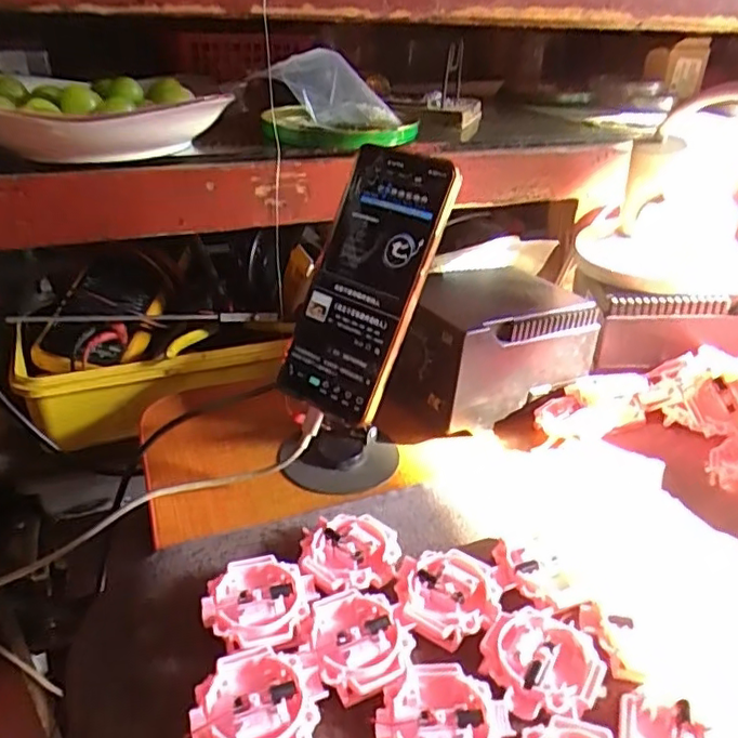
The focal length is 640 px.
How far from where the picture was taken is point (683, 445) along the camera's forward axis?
46.9cm

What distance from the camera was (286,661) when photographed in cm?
28.9

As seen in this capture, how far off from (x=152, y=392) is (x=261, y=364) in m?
0.10

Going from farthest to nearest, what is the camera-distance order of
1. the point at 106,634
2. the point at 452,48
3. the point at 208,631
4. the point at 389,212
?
the point at 452,48
the point at 389,212
the point at 106,634
the point at 208,631

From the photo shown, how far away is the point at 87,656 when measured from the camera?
1.160 ft

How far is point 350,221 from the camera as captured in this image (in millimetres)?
411

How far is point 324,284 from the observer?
41.0 cm

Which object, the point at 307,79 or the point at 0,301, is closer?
the point at 307,79

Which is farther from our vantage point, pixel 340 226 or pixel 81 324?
pixel 81 324

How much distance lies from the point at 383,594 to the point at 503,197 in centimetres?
38.2

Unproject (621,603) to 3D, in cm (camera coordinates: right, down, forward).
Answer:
(12.9, 12.0, 32.8)

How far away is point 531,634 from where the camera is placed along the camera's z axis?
1.003 feet

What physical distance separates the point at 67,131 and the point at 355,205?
0.18 m

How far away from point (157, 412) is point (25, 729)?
1.241 feet

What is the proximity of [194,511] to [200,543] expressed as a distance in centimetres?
5.0

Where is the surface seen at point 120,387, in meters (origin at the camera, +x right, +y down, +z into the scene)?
(-0.204, 0.016, 0.527)

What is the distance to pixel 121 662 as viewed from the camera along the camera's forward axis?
0.32m

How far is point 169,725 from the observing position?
27.2 cm

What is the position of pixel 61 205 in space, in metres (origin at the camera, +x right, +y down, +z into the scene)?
(-0.203, -0.108, 0.424)

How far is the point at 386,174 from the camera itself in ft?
1.31

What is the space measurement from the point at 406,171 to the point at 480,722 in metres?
0.30

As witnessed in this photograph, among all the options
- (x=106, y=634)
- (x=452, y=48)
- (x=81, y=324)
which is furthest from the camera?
(x=452, y=48)

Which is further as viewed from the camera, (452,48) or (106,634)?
(452,48)
